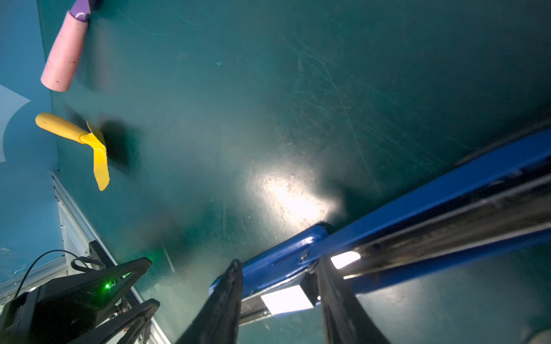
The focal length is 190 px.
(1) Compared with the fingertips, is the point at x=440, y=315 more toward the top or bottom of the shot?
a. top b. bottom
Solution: b
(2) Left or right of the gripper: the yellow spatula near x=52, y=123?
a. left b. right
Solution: a
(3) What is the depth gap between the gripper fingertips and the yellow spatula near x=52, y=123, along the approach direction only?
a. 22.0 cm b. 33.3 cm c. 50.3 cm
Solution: a
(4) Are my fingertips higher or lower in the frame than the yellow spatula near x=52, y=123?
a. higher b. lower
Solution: b
